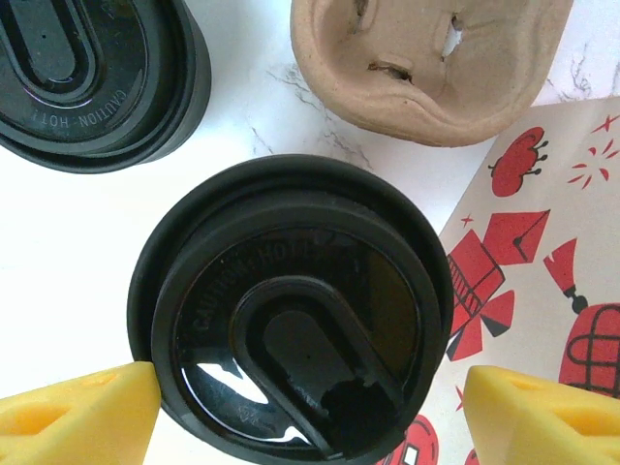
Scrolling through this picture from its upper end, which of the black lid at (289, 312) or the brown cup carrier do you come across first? the brown cup carrier
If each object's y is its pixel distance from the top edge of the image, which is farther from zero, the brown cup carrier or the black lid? the black lid
